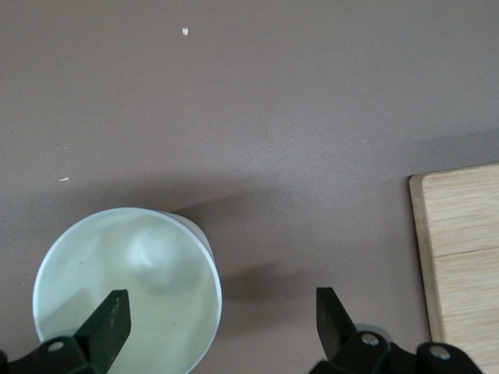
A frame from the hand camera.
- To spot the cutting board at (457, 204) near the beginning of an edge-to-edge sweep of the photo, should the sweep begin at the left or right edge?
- right
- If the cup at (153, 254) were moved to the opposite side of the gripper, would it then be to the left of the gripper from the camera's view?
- no
